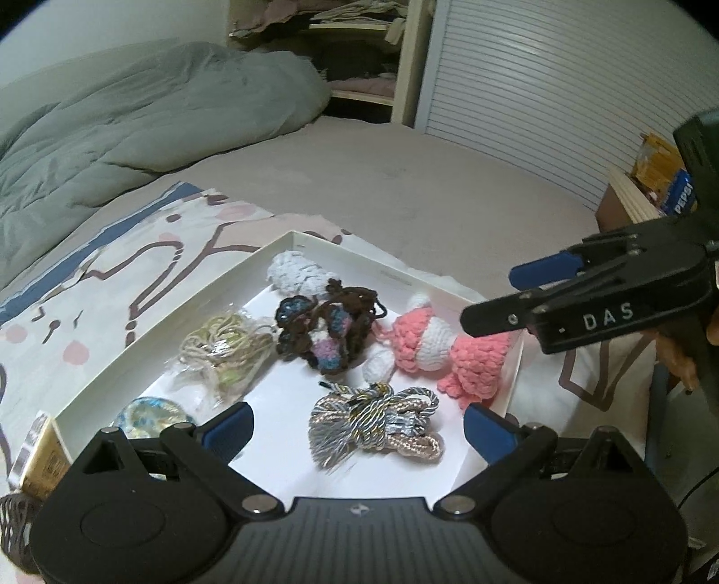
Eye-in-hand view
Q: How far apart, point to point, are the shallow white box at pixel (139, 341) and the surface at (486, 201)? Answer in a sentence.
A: From the shallow white box at pixel (139, 341) to the surface at (486, 201) it is 652 mm.
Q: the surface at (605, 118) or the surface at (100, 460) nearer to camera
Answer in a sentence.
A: When the surface at (605, 118) and the surface at (100, 460) are compared by distance to the camera, the closer is the surface at (100, 460).
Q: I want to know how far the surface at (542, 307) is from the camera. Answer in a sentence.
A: The camera sees the surface at (542, 307) at a depth of 120 mm.
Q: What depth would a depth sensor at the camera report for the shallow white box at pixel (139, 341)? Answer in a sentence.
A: The range from the camera to the shallow white box at pixel (139, 341) is 239 mm.
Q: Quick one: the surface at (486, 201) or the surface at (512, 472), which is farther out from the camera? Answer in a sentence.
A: Between the surface at (512, 472) and the surface at (486, 201), the object deeper in the scene is the surface at (486, 201).
